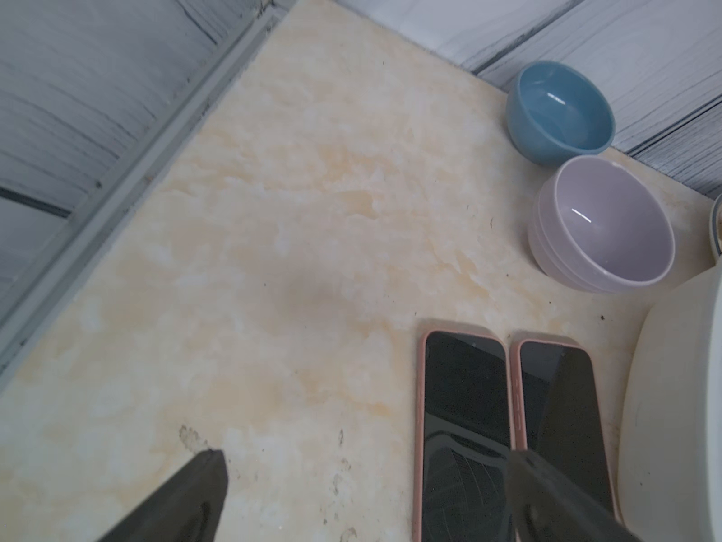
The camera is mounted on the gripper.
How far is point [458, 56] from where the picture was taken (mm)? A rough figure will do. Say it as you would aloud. three hundred sixty-three millimetres
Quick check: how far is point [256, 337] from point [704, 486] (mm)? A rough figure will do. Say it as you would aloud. two hundred eighty-five millimetres
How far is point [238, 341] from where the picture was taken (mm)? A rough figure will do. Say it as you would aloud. two hundred eleven millimetres
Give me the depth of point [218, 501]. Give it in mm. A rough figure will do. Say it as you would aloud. eighty-five millimetres
